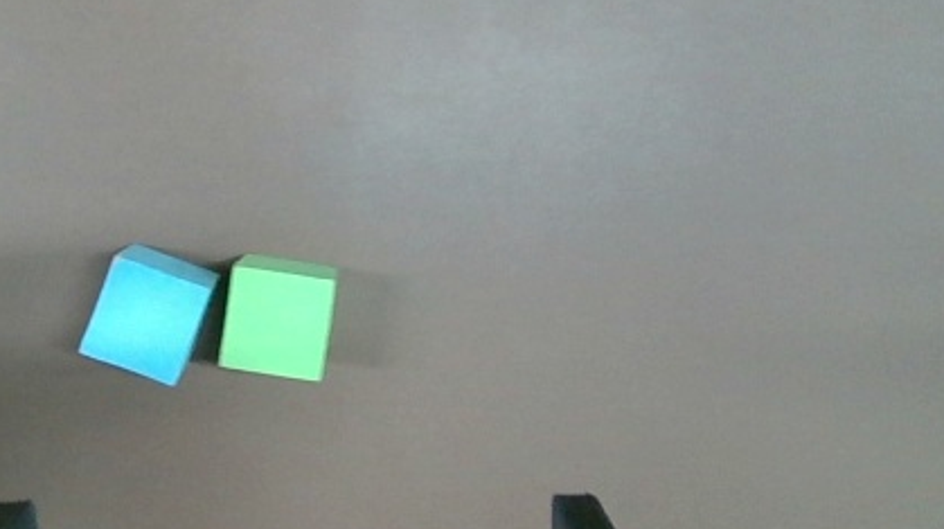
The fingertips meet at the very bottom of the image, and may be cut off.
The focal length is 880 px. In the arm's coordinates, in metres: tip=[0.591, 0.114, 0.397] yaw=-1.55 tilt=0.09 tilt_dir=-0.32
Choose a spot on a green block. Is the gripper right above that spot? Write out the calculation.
Green block: pixel (285, 300)
Where the gripper would land: (316, 270)
Error right in the image: about -0.018 m
Error up in the image: about -0.015 m
Image right, in the arm's axes = (cos(yaw), sin(yaw)) = (cos(-1.55), sin(-1.55)) = (0.021, -1.000)
Image up, in the arm's axes = (-sin(yaw), cos(yaw)) = (1.000, 0.021)
Move = error right * image right + error up * image up = -0.018 * (0.021, -1.000) + (-0.015) * (1.000, 0.021) = (-0.015, 0.018) m
New position = tip + move = (0.591, 0.114) + (-0.015, 0.018) = (0.576, 0.132) m
Distance to move = sqrt((-0.015)^2 + 0.018^2) = 0.023 m
Lined up (within 0.02 m)? 0.023 >= 0.02, so no
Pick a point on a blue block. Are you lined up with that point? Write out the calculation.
Blue block: pixel (149, 314)
Where the gripper would land: (316, 270)
Error right in the image: about -0.096 m
Error up in the image: about -0.021 m
Image right, in the arm's axes = (cos(yaw), sin(yaw)) = (cos(-1.55), sin(-1.55)) = (0.021, -1.000)
Image up, in the arm's axes = (-sin(yaw), cos(yaw)) = (1.000, 0.021)
Move = error right * image right + error up * image up = -0.096 * (0.021, -1.000) + (-0.021) * (1.000, 0.021) = (-0.023, 0.096) m
New position = tip + move = (0.591, 0.114) + (-0.023, 0.096) = (0.568, 0.210) m
Distance to move = sqrt((-0.023)^2 + 0.096^2) = 0.099 m
Lined up (within 0.02 m)? 0.099 >= 0.02, so no
